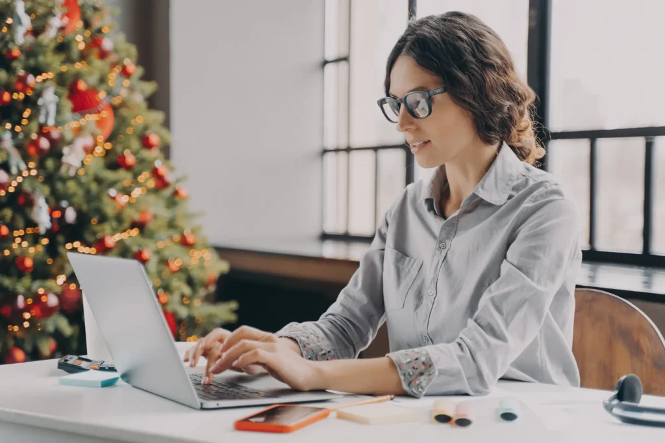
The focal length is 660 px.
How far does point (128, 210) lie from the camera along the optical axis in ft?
8.76

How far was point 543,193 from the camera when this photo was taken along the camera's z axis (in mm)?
1205

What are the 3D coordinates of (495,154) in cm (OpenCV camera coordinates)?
(34, -14, 135)

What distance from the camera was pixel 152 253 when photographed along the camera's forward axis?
2.71m

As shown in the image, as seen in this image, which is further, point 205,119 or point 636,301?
point 205,119

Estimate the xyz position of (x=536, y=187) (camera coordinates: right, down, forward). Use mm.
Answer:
(382, -64, 1230)

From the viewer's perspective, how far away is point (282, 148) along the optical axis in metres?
4.02

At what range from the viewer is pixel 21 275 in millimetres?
2475

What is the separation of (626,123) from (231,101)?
2107 millimetres

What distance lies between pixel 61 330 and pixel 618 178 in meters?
2.29

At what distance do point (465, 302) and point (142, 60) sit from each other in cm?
291

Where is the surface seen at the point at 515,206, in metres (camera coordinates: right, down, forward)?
(0.34, -0.03, 1.23)

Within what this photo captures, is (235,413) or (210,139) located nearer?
(235,413)

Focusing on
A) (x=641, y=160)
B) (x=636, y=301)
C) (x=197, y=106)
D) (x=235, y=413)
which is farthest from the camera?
(x=197, y=106)

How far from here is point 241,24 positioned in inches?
149

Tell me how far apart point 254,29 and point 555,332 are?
3065 millimetres

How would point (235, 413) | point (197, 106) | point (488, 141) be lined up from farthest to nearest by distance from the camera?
point (197, 106), point (488, 141), point (235, 413)

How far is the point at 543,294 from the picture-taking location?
110 cm

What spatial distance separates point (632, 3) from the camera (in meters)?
2.67

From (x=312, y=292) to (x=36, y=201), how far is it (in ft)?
4.40

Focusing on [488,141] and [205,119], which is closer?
[488,141]

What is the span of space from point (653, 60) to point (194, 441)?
98.8 inches

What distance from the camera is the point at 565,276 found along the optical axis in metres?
1.23
